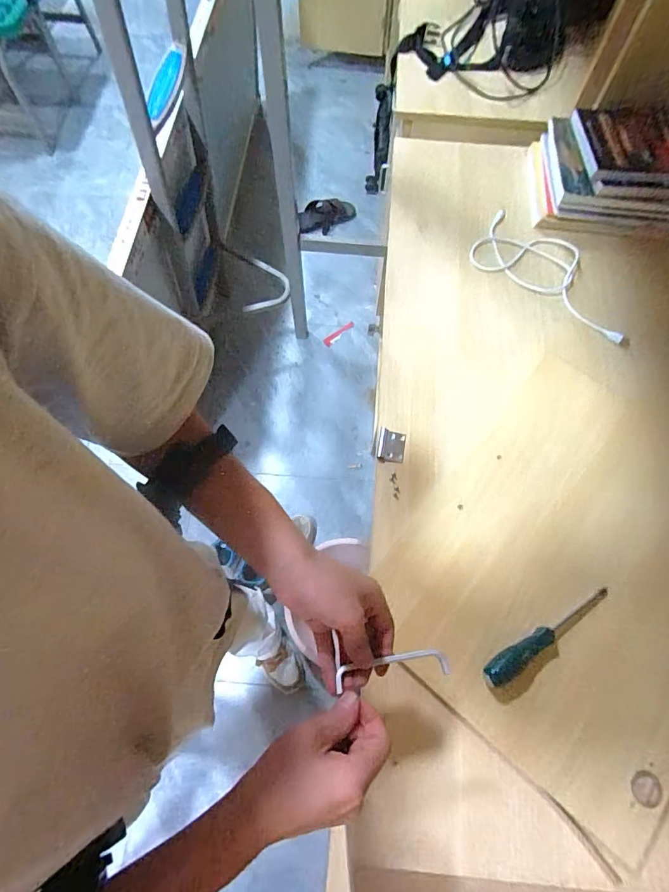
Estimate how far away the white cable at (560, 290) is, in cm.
76.4
